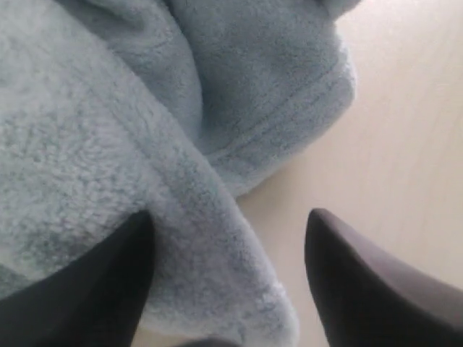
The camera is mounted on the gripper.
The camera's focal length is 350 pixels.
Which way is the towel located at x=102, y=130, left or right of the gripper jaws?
Left
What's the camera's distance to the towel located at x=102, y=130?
10.8 centimetres
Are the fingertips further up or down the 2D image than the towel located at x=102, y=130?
Down
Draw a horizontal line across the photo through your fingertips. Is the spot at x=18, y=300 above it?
No
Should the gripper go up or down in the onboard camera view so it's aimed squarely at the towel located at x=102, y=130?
Up
